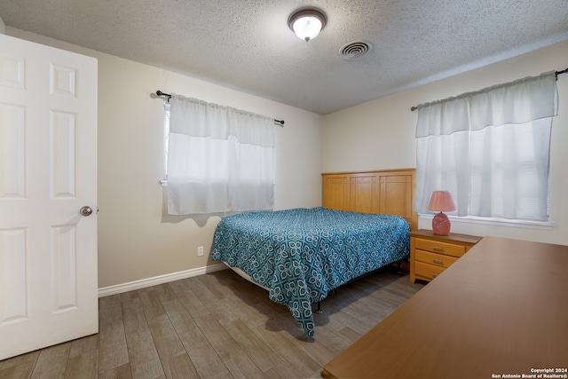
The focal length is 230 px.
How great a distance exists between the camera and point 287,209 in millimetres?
3658

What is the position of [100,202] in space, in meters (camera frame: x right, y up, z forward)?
(-1.84, -0.13, 2.29)

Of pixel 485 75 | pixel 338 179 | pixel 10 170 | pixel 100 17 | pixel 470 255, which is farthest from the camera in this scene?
pixel 338 179

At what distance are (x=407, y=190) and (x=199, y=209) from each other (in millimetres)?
2715

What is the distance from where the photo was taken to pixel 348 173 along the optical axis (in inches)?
150

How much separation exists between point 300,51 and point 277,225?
174cm

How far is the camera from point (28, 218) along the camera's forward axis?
1.50 meters

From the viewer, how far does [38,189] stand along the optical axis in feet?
5.01

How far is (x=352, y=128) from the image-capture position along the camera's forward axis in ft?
12.4

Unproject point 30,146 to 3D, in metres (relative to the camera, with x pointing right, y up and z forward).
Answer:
(-1.68, 0.29, 1.52)

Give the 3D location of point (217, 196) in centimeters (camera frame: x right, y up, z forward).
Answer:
(-84, -9, 290)

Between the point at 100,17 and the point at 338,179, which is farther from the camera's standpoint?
the point at 338,179

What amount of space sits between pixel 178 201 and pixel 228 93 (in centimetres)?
157

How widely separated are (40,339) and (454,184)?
3931 mm

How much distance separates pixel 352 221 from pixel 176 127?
228 cm

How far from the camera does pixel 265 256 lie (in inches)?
75.6

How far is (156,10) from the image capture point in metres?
1.76

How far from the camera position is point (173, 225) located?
269 centimetres

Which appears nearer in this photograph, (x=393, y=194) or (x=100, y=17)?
(x=100, y=17)

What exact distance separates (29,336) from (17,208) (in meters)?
0.85

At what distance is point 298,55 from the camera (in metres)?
2.33

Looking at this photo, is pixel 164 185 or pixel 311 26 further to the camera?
pixel 164 185

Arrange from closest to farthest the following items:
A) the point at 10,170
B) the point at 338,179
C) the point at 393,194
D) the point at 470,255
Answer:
the point at 470,255 → the point at 10,170 → the point at 393,194 → the point at 338,179
